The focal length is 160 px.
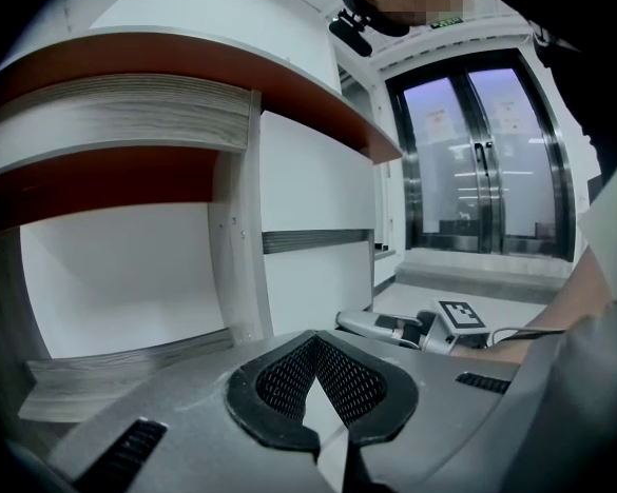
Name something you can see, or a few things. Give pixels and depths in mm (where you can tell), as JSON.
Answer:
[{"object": "wood-grain base board", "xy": [129, 353]}, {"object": "grey wood-grain strip", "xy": [317, 241], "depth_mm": 190}]

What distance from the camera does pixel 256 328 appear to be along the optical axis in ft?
0.504

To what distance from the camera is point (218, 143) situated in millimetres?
111

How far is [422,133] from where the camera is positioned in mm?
1412

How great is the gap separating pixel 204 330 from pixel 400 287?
4.910 ft

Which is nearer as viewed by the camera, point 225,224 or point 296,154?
point 296,154

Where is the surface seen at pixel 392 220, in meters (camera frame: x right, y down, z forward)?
(0.870, -0.272, 1.528)

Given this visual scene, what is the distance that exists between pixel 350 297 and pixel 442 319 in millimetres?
128

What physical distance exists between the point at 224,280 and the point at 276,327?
15.9 centimetres

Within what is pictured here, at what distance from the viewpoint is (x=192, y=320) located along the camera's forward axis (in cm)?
29.6

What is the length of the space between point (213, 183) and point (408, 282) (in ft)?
5.426

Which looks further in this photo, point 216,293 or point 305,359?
point 216,293

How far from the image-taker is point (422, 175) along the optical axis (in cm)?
153.1

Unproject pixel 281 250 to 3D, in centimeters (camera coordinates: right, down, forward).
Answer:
(-2.8, 0.4, 16.0)

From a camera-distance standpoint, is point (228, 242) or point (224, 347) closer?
point (228, 242)

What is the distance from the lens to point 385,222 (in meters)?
1.603

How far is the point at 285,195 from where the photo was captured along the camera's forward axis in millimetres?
143

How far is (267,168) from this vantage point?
13.1cm
